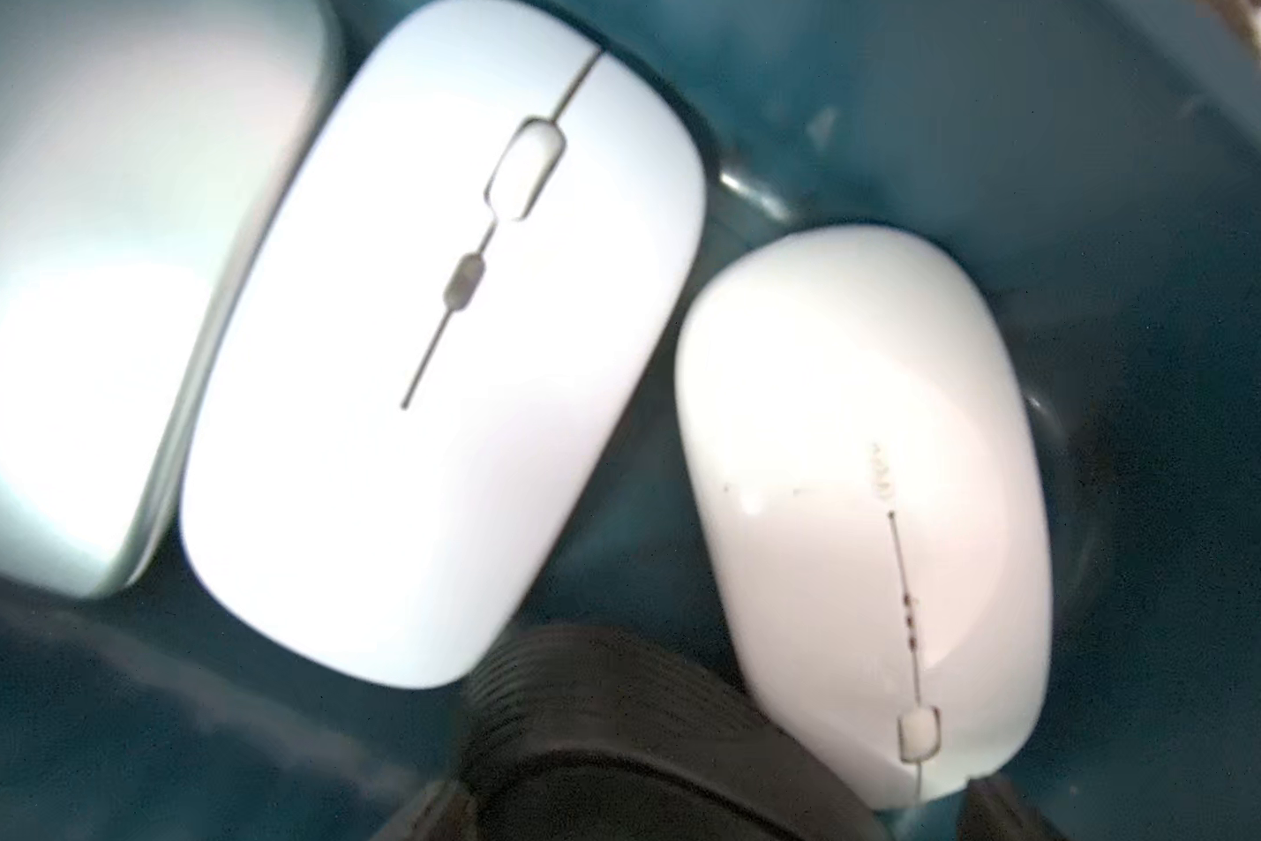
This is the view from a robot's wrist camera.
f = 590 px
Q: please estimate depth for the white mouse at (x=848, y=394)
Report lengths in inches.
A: 3.7 in
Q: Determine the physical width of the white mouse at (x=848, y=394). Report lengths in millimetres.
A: 58 mm
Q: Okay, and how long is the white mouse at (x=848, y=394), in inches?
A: 3.9 in
